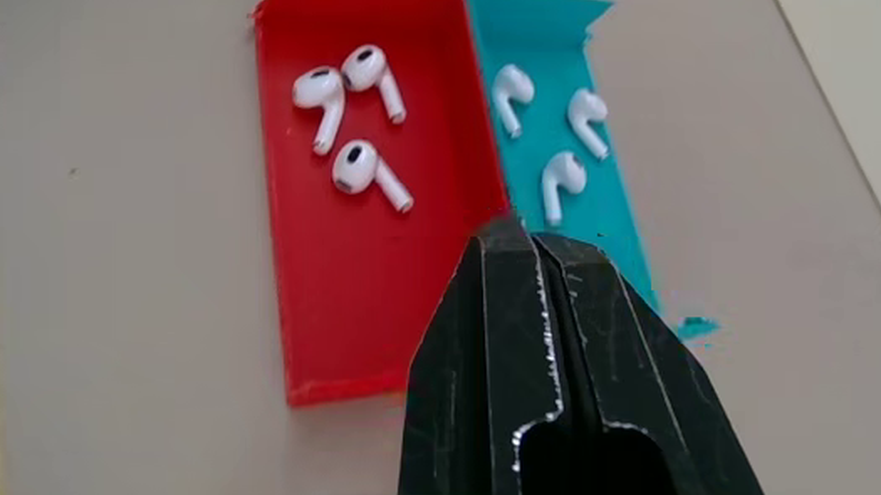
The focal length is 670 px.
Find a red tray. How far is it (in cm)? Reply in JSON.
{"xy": [364, 269], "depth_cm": 23.1}
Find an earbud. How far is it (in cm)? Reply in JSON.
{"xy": [358, 166], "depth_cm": 23.4}
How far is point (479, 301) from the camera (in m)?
0.072
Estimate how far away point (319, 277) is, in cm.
22.3
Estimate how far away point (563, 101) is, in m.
0.301
